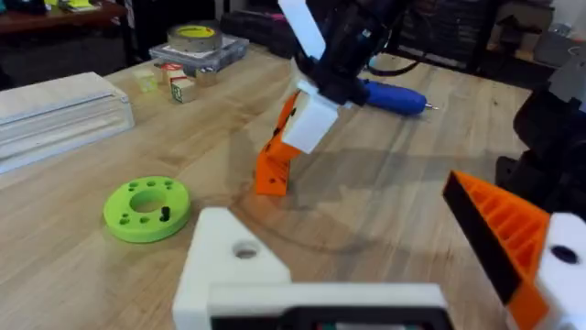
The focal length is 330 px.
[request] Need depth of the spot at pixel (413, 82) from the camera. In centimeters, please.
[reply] 77.3
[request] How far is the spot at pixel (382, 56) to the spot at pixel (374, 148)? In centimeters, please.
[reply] 46.6
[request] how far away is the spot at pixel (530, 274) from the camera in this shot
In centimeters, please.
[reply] 10.7
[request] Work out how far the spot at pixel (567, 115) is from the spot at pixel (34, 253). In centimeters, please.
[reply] 55.8
